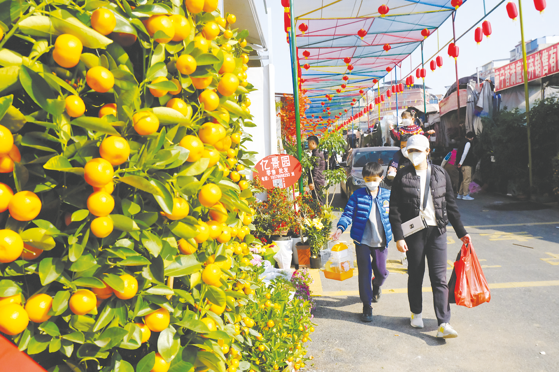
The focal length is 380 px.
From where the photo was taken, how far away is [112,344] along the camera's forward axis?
890 mm

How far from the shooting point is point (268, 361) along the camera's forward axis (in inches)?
93.9

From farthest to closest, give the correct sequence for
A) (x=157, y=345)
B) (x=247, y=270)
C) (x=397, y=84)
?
(x=397, y=84) → (x=247, y=270) → (x=157, y=345)

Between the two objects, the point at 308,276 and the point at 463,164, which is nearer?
the point at 308,276

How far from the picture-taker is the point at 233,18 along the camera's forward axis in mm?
1624

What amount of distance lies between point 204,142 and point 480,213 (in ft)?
31.1

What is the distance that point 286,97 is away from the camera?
13.2m

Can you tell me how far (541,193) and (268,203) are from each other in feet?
26.6

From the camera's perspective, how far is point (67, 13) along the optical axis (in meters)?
0.84

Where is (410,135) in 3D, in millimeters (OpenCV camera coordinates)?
(1837, -713, 5305)

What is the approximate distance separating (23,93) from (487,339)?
3.90 meters

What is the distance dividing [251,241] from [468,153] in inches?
426

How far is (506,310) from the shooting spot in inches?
156

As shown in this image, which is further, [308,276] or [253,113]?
[253,113]

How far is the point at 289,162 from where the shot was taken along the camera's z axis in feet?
19.2

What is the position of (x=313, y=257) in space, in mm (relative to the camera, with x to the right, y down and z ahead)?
(494, 1051, 5543)

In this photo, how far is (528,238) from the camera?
21.7ft

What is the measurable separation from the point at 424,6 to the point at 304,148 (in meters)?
5.99

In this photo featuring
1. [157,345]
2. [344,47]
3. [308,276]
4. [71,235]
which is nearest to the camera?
[71,235]

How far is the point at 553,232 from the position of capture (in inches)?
273

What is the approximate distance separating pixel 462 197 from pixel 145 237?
11920mm

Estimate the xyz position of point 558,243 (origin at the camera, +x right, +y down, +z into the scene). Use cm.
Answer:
(458, 94, 622)

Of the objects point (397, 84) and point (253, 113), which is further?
point (397, 84)
